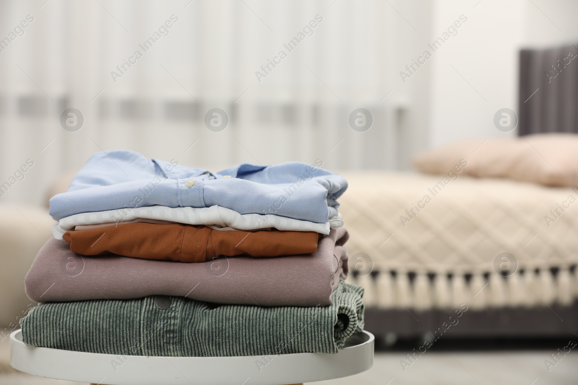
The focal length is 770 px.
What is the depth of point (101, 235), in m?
0.734
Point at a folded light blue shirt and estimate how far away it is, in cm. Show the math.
Location: (200, 187)
Opposite edges: (54, 197), (343, 190)
Span in the image = √((343 − 54)² + (197 − 190)²) = 289 px
True span ≈ 28.1 cm
Depth = focal length × true span ÷ span in the image = 770 × 28.1 ÷ 289 = 74.9 cm
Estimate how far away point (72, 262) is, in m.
0.742
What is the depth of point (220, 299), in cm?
72.2
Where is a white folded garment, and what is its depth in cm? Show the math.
Location: (195, 217)
Opposite edges: (61, 219), (341, 222)
Span in the image = √((341 − 61)² + (222 − 219)²) = 280 px
True span ≈ 26.9 cm
Depth = focal length × true span ÷ span in the image = 770 × 26.9 ÷ 280 = 74.0 cm
